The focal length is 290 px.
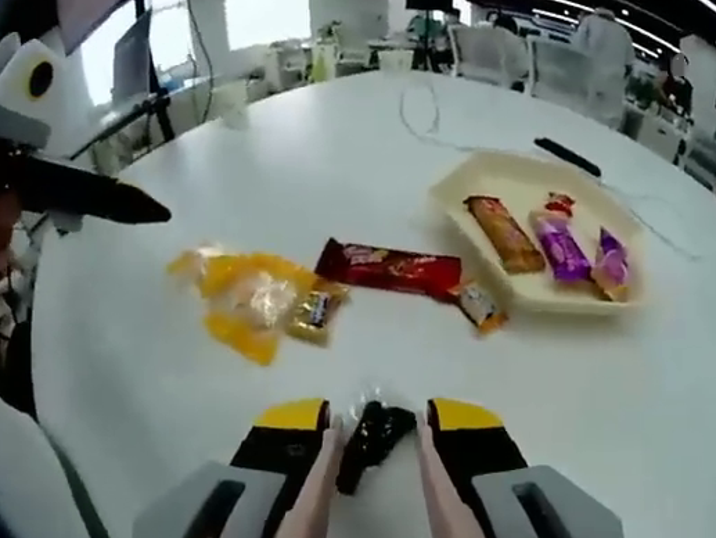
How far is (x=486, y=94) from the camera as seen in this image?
60.1cm

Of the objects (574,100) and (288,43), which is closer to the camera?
(574,100)

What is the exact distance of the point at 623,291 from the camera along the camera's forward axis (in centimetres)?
15.0

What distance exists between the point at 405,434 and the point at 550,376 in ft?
0.30

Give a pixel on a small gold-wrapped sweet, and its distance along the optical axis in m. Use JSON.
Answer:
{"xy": [482, 307], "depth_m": 0.166}

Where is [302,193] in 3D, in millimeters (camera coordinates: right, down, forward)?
(-56, -75, 282)

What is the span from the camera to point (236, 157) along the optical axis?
0.37 metres

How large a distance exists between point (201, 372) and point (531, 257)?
0.773 ft

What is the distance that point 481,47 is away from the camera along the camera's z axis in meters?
1.40

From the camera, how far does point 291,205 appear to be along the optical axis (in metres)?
0.27

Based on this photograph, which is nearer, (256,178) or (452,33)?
(256,178)

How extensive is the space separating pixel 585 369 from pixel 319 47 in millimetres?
4033

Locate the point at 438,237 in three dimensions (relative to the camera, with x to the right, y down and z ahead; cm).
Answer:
(6.3, -2.5, 22.4)

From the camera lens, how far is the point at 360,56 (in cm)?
287.1

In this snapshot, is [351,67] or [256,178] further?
[351,67]

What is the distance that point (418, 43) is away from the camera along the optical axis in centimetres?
293.4

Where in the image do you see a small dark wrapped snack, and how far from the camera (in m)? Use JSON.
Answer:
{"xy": [373, 437], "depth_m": 0.123}

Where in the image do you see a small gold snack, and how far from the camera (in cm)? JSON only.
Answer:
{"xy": [313, 316], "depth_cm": 17.4}

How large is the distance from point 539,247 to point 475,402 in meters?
0.14

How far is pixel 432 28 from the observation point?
2656 mm
